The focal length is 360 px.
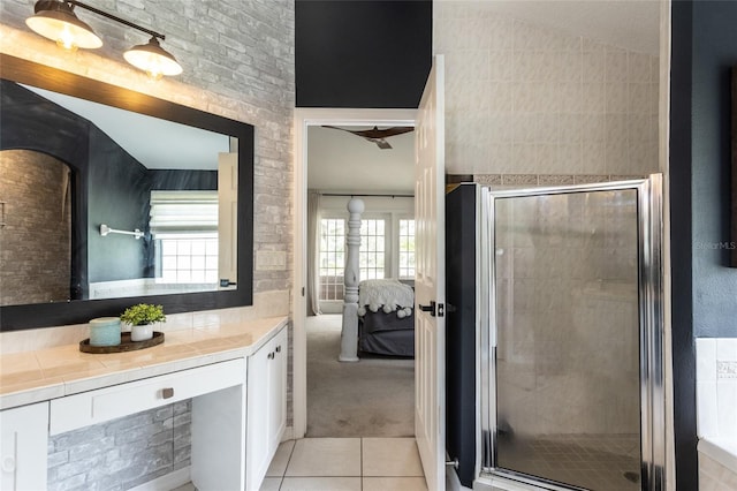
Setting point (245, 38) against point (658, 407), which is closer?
point (658, 407)

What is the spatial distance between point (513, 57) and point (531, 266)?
1.37 m

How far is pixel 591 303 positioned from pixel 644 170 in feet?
3.34

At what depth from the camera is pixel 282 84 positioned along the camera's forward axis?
233cm

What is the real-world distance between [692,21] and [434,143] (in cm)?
94

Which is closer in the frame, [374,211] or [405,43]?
[405,43]

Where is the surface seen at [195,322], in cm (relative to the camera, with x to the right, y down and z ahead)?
(-95, 42, 196)

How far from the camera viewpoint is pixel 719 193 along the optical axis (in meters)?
1.14

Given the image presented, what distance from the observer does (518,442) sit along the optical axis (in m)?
1.94

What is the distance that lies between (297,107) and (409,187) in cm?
477

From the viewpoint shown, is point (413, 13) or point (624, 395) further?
point (413, 13)

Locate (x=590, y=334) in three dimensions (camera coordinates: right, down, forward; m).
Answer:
(1.25, 0.50, 2.02)

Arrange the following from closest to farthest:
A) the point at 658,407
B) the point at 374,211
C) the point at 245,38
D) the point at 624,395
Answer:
the point at 658,407 → the point at 624,395 → the point at 245,38 → the point at 374,211

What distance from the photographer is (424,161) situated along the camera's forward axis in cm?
199

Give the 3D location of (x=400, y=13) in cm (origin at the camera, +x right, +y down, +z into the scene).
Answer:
(21, -153, 235)

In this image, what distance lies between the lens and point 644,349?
5.14 feet

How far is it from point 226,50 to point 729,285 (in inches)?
99.9

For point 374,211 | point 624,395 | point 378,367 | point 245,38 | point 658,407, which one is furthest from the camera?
point 374,211

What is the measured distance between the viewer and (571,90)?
2.33 m

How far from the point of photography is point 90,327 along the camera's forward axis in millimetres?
1450

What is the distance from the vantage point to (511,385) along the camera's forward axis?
200 centimetres

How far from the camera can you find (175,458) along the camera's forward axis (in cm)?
185

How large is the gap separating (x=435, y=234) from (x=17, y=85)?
185 centimetres
